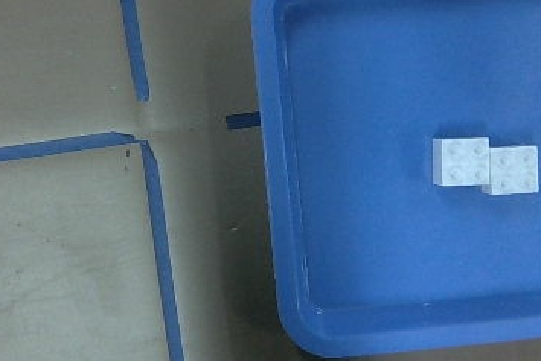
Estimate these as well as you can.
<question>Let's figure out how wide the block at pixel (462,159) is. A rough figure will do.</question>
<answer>4 centimeters</answer>
